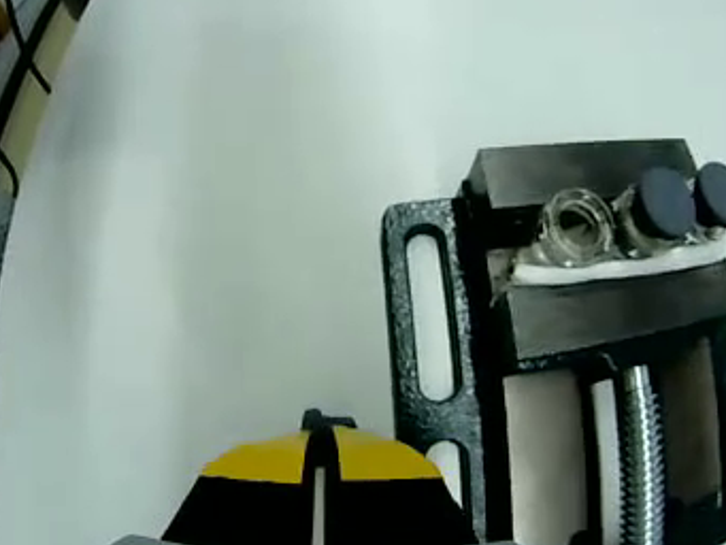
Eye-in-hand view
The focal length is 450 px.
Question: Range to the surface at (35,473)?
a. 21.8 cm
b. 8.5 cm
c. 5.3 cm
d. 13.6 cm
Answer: d

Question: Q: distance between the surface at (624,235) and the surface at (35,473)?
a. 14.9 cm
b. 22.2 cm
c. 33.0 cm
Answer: b

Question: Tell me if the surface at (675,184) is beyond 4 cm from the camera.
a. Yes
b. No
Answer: a

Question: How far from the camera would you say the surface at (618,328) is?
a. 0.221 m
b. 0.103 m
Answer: b

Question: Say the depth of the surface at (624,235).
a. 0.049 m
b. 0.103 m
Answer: b

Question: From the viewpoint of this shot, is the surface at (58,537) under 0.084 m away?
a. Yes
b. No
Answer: b

